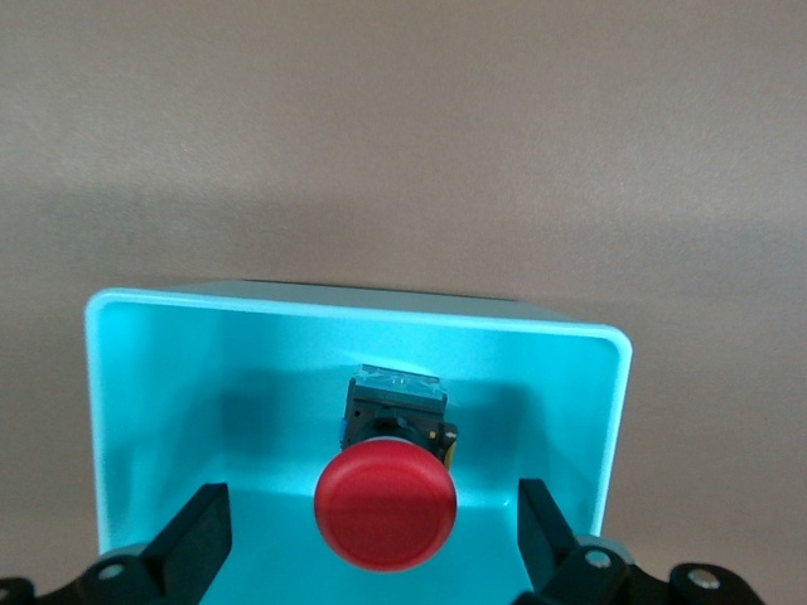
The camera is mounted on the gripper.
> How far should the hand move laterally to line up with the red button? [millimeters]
Right by 5 mm
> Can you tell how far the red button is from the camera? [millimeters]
Around 124 mm
